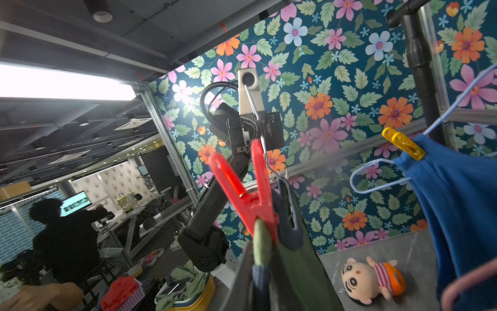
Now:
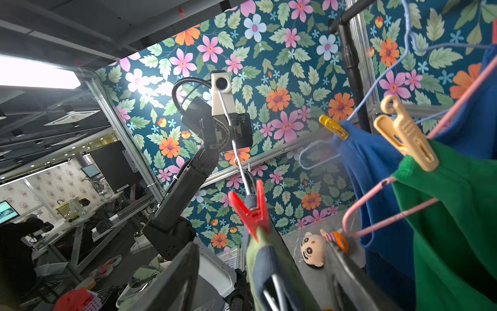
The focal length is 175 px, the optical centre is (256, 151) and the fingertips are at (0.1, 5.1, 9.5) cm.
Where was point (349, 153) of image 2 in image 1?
[424, 177]
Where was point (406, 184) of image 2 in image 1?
out of view
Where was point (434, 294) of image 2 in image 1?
out of view
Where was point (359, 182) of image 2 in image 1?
[438, 215]
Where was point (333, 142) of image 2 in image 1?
[400, 162]
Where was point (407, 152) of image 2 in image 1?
out of view
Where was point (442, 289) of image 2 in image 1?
out of view
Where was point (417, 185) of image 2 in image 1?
out of view
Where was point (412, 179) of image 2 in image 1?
out of view
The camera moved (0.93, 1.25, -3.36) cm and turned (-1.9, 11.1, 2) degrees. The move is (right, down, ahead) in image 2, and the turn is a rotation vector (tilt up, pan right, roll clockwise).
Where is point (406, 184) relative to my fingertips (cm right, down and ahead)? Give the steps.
In image 1: out of view, so can't triangulate
Depth ≈ 16.2 cm
Right of the camera ≈ 13.8 cm
Down from the camera ≈ 2.9 cm
Offset = (right, down, depth) − fingertips = (13.8, 2.9, 16.2) − (0.1, 5.1, 9.5) = (13.7, -2.2, 6.7) cm
Between the fingers? no
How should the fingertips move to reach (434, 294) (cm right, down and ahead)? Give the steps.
In image 1: out of view, so can't triangulate
Depth ≈ 21.0 cm
Right of the camera ≈ 21.4 cm
Down from the camera ≈ 16.1 cm
Offset = (right, down, depth) − fingertips = (21.4, 16.1, 21.0) − (0.1, 5.1, 9.5) = (21.3, 11.0, 11.5) cm
Between the fingers? no
